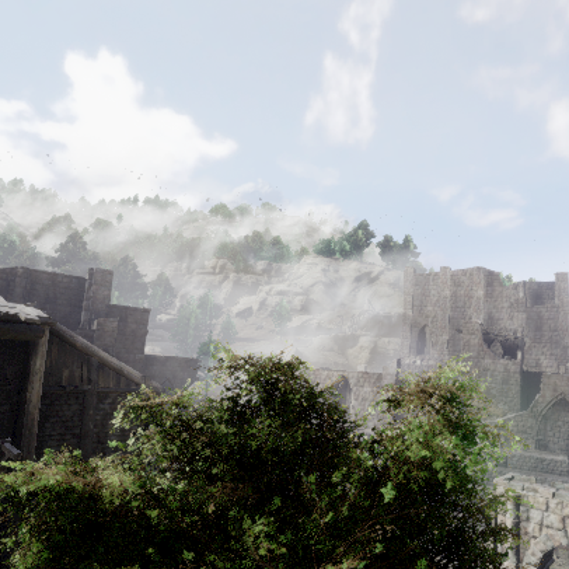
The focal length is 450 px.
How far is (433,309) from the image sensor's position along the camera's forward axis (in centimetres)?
5743

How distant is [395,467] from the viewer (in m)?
4.50

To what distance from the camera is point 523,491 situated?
50.7 ft

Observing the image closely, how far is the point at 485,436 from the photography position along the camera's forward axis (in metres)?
4.38

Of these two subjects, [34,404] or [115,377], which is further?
[115,377]

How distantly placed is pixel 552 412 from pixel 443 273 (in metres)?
28.1

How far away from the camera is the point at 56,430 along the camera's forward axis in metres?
19.8

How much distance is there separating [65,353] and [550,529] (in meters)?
20.3

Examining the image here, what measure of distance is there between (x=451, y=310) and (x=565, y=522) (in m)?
44.0

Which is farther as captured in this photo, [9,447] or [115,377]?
[115,377]

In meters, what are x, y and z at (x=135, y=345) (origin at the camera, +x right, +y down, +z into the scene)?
(-14.10, 6.13, 46.16)

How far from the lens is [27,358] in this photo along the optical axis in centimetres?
1940

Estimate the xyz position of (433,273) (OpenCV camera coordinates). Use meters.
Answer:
(20.48, -1.32, 58.40)

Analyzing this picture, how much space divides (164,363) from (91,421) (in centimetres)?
2812

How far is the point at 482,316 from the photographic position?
53.6 m

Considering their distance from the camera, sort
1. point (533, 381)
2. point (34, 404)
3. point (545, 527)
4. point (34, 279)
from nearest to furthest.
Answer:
point (545, 527) → point (34, 404) → point (34, 279) → point (533, 381)

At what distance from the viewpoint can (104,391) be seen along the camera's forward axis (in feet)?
69.1

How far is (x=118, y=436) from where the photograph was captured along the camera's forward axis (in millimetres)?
21242

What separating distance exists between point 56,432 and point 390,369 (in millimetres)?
26745

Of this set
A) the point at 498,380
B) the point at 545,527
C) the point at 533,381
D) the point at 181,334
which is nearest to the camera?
the point at 545,527

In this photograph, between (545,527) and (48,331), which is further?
(48,331)

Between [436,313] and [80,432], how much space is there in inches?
1847

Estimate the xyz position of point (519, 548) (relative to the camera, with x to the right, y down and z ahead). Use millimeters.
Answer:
(8703, 9781, 15061)
